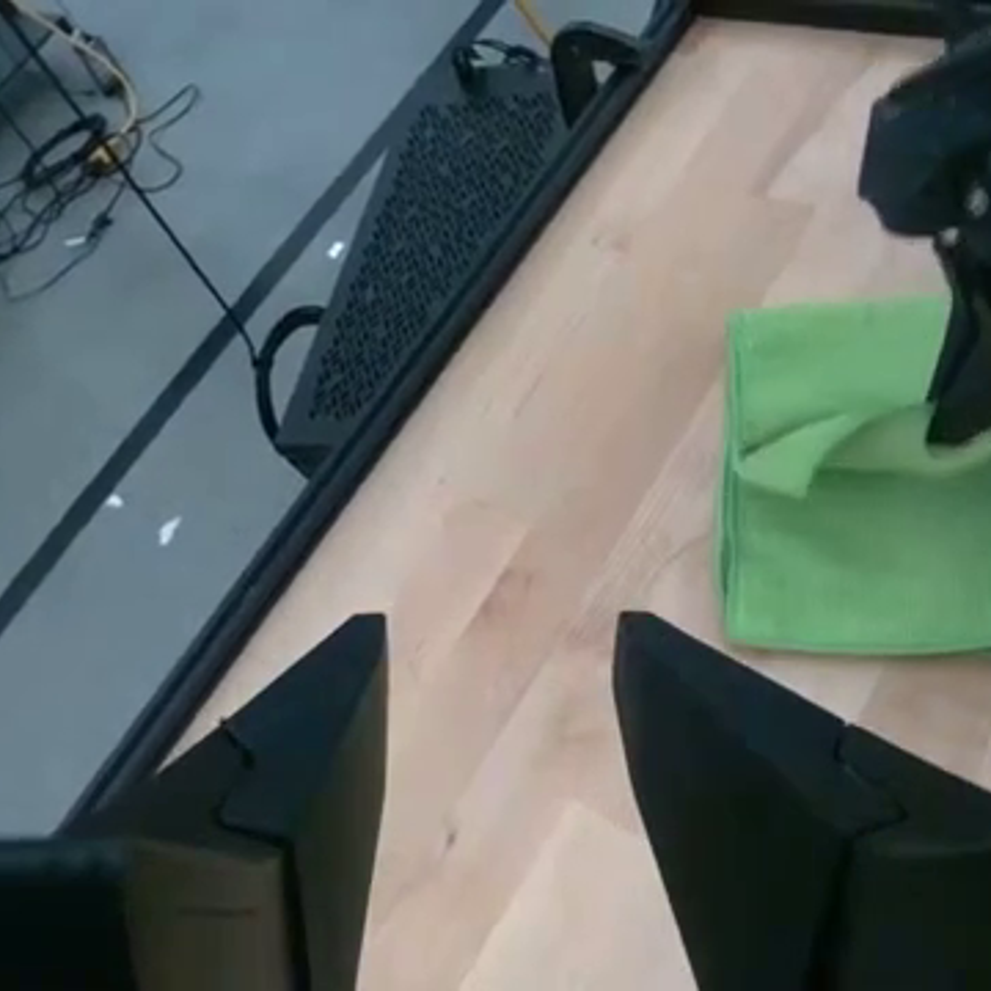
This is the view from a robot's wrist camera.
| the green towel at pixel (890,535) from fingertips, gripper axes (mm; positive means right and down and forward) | 216, 106, 303 |
